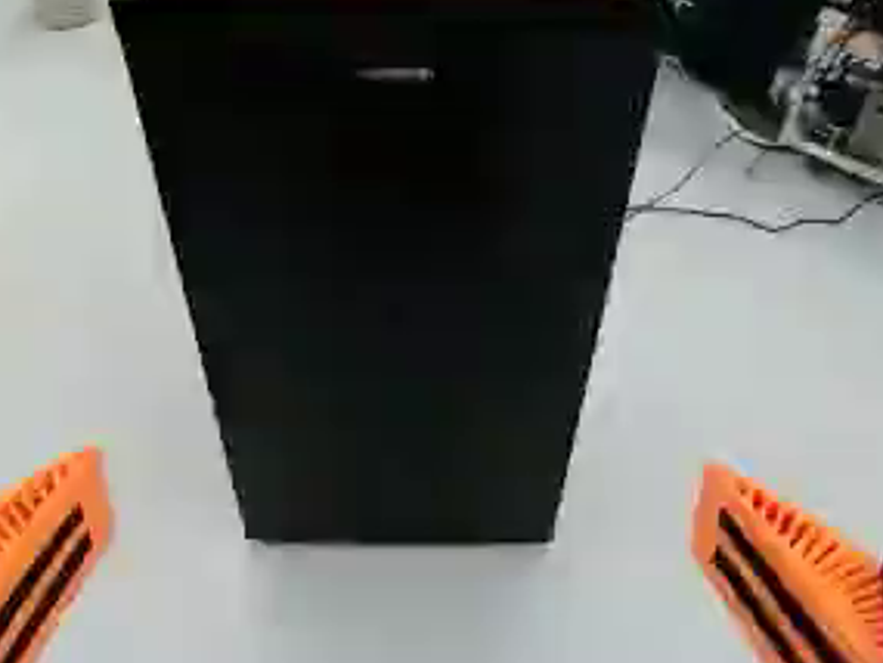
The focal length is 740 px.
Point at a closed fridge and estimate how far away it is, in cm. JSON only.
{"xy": [388, 4], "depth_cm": 58.4}
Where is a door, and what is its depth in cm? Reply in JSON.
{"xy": [388, 280], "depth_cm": 75.4}
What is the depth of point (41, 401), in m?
1.284
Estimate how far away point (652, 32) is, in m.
0.591
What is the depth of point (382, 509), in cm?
100.6
